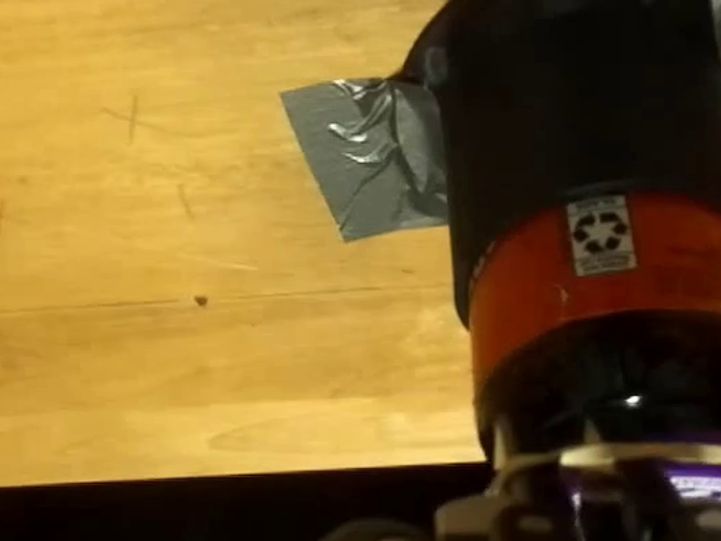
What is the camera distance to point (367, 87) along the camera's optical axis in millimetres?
289

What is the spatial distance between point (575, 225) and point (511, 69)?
1.98 inches

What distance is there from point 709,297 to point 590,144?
4.7 centimetres

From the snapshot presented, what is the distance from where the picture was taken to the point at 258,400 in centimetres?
44.0

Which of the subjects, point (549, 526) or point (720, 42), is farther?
point (720, 42)

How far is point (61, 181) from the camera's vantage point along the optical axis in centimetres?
32.2

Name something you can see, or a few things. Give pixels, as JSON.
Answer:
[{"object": "thin pale rubber band", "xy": [701, 458]}]

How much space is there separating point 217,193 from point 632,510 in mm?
216

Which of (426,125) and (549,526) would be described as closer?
(549,526)

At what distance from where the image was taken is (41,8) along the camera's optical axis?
267 mm

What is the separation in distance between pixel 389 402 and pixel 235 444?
8.3 cm

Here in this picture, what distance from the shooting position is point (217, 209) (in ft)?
1.10

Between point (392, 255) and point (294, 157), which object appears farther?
point (392, 255)

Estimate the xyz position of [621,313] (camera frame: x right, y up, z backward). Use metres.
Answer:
(0.055, -0.009, -0.208)

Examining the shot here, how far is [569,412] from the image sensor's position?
0.20 metres

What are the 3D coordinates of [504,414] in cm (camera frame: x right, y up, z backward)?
(3.1, -3.1, -21.4)

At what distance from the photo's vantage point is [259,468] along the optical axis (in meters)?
0.49

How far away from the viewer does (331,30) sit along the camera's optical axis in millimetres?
273
